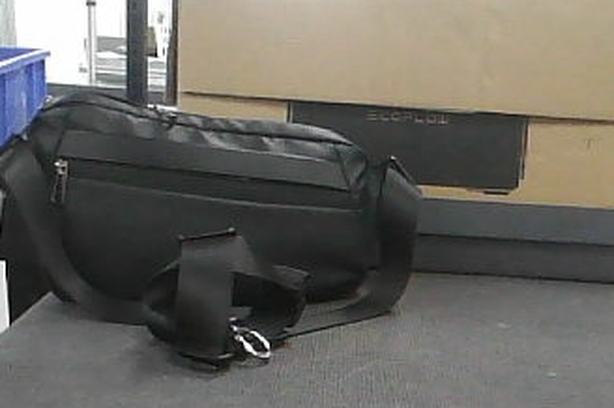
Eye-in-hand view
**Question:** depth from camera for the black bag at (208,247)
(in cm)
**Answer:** approx. 66 centimetres

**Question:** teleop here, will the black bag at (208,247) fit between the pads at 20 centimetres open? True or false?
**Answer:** false

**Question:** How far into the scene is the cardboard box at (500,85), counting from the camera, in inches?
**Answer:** approx. 35 inches

